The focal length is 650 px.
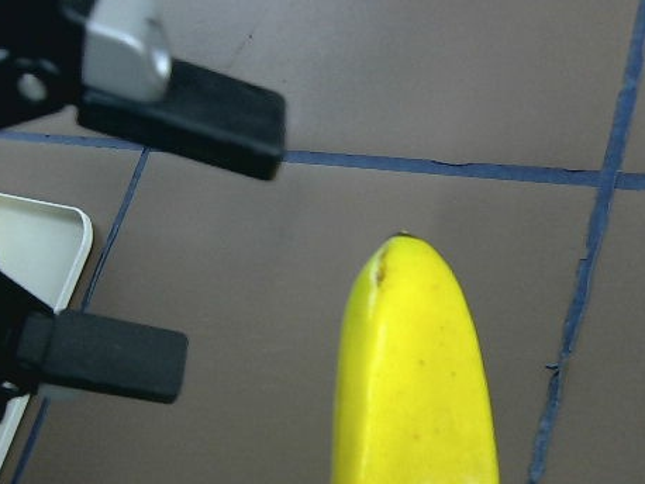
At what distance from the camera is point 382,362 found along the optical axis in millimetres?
132

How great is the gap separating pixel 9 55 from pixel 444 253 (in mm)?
288

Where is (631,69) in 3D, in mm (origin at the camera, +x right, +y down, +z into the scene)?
(182, -101, 380)

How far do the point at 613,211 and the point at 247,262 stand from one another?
25.5 centimetres

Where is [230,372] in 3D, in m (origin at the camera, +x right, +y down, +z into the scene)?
(-0.065, 0.092, 0.458)

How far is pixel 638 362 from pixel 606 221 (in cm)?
8.0

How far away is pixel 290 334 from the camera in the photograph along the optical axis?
0.442 metres

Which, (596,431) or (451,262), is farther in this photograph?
(451,262)

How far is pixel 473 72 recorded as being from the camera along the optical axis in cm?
43.9

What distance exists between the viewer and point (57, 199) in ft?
2.121

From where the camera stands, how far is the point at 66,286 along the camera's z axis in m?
0.578

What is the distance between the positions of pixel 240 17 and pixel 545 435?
1.454ft

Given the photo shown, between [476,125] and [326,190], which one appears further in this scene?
[326,190]

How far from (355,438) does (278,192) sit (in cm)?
38.0

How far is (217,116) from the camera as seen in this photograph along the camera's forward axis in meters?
0.180

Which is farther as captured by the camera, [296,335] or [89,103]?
[296,335]

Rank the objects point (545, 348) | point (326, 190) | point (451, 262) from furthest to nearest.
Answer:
point (326, 190) → point (451, 262) → point (545, 348)

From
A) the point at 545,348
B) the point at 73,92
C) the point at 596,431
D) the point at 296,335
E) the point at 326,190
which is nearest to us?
the point at 73,92

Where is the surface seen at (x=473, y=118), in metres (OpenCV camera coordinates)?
(0.099, -0.080, 0.426)

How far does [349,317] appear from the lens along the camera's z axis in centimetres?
14.9

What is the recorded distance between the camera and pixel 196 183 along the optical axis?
546 mm

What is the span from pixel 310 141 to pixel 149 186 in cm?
16.6

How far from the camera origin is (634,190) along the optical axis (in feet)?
1.161
